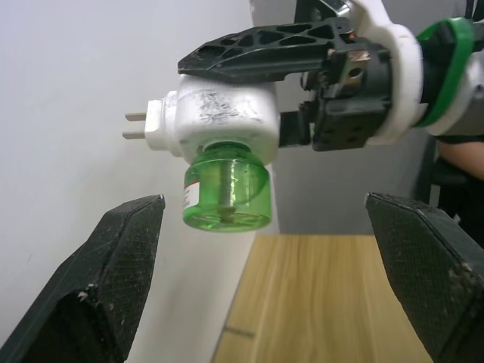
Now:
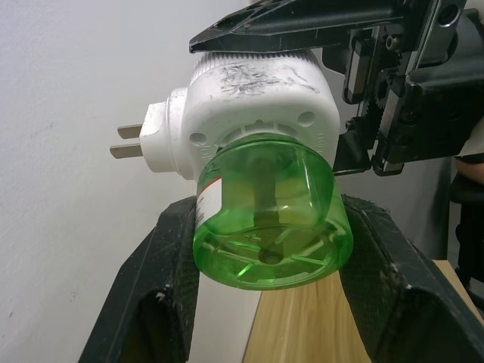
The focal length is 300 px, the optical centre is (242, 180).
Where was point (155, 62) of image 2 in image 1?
[155, 38]
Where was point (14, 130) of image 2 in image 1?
[32, 100]
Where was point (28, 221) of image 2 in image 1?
[45, 180]
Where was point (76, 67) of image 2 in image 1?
[84, 43]
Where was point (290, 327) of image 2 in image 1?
[272, 291]
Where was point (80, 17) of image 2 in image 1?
out of view
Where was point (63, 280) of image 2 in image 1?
[74, 232]
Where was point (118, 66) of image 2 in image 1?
[121, 42]
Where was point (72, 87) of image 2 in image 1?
[80, 61]
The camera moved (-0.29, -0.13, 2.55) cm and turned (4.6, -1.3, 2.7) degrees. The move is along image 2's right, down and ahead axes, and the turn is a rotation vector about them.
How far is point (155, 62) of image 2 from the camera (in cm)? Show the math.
Same point in image 1: (155, 38)
Lens distortion: small
Corrected for the turn = (155, 38) rotated by (-4.6, 1.3, -2.7) degrees = (159, 71)
Disparity in y = 71 - 62 = 9 px, too small to triangulate
Estimated depth ≈ 26.8 cm
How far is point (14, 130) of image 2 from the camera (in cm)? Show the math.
Same point in image 1: (32, 100)
Lens distortion: small
Corrected for the turn = (32, 100) rotated by (-4.6, 1.3, -2.7) degrees = (42, 136)
Disparity in x = 42 - 14 = 28 px
Pixels from centre = 42 - 242 = -200 px
Depth = (focal length * move right - pixels from centre * move ahead) / disparity = (300 * (-0.29) - (-200) * 2.55) / 28 = (-87 - (-510)) / 28 = 423 / 28 = 15.1 cm
